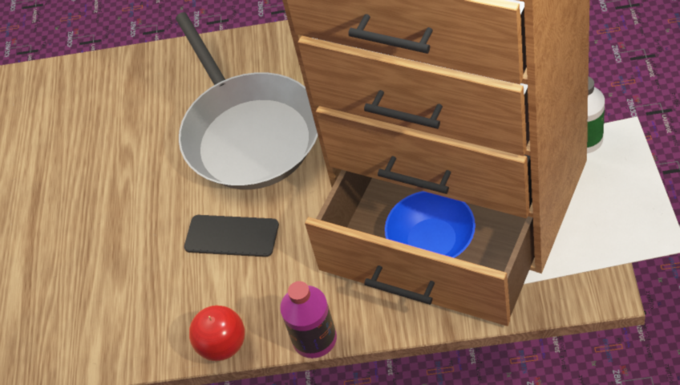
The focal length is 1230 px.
- The bowl seen at (431,224) and the spot at (158,68): which one is nearer to the camera?
= bowl seen at (431,224)
- Depth order question: does the pan seen at (244,124) come after the bottle seen at (308,320) going away from the camera?
= Yes.
- Work out how far the spot at (596,54) is from the camera's viewpoint. (in m) Number only.
= 3.05
- Depth ordering question: the phone seen at (232,235) in front of the spot at (305,12) relative to the camera?
= No.
- Which is the more distant of the spot at (293,30) and the spot at (179,73)?
= spot at (179,73)
- What's the distance to the spot at (407,216) from the camera position, in m? Number only.
= 1.89
- depth from camera for the spot at (182,143)
(in m) Number only.
= 2.03
